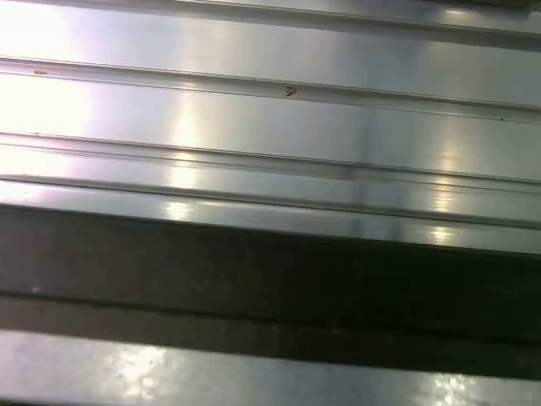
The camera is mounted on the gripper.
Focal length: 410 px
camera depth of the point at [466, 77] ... 21 cm
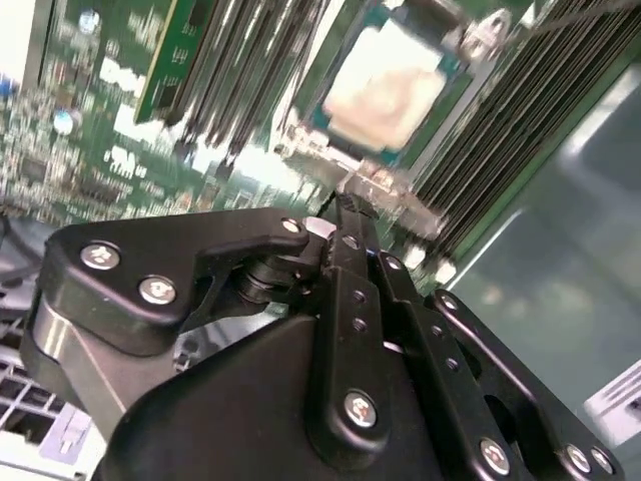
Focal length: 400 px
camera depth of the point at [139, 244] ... 8 cm
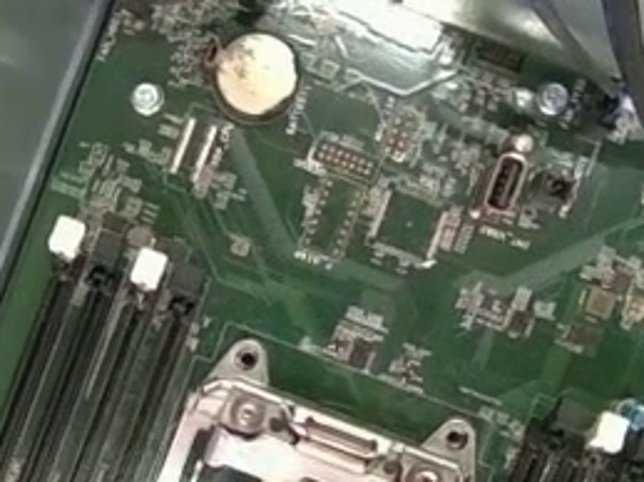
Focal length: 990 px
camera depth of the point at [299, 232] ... 25 cm
